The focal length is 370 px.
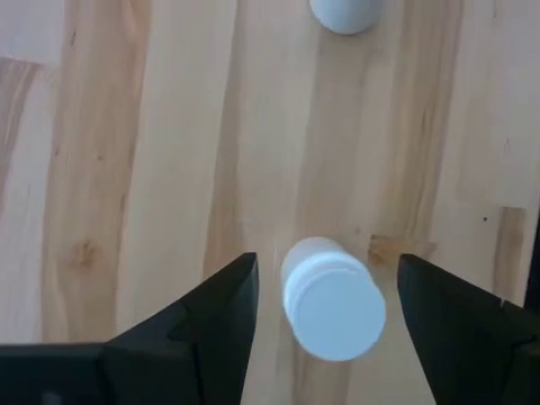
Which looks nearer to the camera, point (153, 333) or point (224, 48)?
point (153, 333)

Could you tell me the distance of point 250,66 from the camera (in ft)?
0.65

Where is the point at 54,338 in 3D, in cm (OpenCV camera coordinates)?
(-12.0, 7.6, 21.0)

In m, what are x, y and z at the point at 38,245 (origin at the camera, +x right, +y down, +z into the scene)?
(-0.125, 0.024, 0.206)

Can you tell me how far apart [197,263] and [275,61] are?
11.9 centimetres

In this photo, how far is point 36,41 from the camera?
0.653 feet

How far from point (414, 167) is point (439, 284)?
13.5 cm

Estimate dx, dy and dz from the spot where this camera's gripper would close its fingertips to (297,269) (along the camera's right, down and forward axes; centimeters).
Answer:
(-0.6, 0.9, 4.8)

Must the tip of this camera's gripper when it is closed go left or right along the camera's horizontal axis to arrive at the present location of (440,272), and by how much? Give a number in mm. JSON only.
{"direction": "right", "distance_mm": 24}

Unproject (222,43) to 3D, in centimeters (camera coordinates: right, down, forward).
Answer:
(-2.5, -8.6, 19.8)

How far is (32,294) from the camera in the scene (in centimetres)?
20.8

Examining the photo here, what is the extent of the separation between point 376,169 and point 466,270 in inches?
3.19

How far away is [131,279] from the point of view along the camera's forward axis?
20.7 cm

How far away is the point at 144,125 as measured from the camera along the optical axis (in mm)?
202

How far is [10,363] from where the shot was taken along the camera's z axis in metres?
0.04

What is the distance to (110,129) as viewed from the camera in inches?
7.95

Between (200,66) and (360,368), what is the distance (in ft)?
0.64

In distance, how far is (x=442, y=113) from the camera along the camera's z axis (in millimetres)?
200

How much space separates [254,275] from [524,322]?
0.197 feet

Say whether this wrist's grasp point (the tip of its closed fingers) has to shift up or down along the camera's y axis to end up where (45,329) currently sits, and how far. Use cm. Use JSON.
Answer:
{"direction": "down", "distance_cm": 5.0}

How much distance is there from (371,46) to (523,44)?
0.09 meters

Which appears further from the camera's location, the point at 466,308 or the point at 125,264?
the point at 125,264

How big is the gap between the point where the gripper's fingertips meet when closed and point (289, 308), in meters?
0.04

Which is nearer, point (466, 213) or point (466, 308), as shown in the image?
point (466, 308)

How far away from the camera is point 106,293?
208 mm
